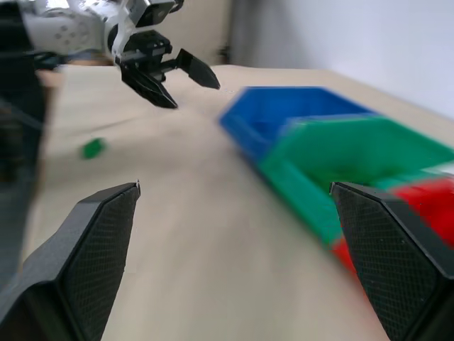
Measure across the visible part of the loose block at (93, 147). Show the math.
True size ≈ 3.2 cm
Opposite edges: (81, 156), (104, 141)
Apparent size = √((104 - 81)² + (156 - 141)²) = 27 px
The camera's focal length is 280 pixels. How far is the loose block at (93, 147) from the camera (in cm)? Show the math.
Distance = focal length × true size / apparent size = 280 × 3.2 / 27 = 33.2 cm
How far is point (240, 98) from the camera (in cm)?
38.1
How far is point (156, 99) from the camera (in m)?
0.331
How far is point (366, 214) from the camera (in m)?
0.081
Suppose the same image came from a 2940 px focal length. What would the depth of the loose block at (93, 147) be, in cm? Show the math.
Distance = focal length × true size / apparent size = 2940 × 3.2 / 27 = 348.4 cm
